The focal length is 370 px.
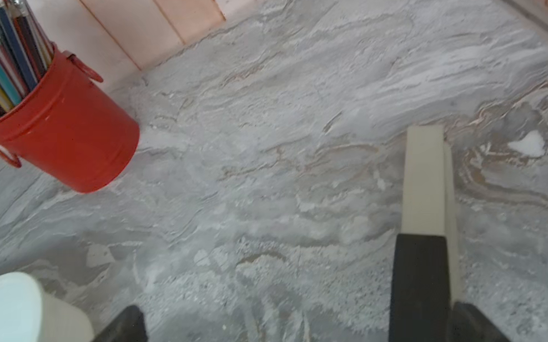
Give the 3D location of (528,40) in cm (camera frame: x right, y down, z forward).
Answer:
(21.1, -10.1, 28.2)

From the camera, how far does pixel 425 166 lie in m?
0.229

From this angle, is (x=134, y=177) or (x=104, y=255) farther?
(x=134, y=177)

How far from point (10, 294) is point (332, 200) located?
24.9 centimetres

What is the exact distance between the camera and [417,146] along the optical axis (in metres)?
0.240

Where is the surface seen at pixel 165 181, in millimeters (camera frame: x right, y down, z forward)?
(-105, 7, 377)

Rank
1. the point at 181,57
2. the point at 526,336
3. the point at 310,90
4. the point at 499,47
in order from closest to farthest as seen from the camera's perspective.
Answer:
the point at 526,336, the point at 499,47, the point at 310,90, the point at 181,57

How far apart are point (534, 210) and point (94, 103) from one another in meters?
0.375

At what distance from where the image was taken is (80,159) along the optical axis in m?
0.369

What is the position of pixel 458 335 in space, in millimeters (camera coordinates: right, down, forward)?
(45, 37, 94)

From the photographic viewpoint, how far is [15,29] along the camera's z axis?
0.289 metres

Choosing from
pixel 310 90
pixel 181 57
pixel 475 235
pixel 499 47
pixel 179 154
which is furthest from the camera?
pixel 181 57

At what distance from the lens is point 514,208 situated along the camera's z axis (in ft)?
0.761

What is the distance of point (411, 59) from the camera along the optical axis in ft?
1.059

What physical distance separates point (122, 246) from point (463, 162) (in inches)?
11.61

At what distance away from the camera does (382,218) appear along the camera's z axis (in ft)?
0.878

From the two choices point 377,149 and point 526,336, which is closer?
point 526,336

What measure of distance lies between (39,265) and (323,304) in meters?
0.290

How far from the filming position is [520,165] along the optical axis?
24.2cm

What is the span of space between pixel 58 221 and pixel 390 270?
340 mm

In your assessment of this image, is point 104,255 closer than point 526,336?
No

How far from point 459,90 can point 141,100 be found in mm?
357

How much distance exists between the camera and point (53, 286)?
371 mm
